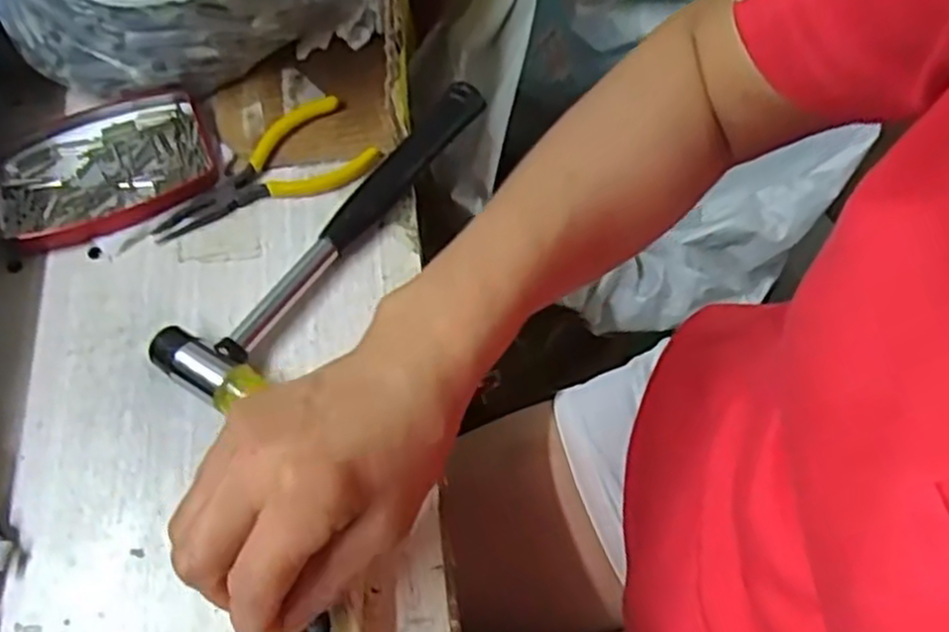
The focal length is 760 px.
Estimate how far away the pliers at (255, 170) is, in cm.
42.4
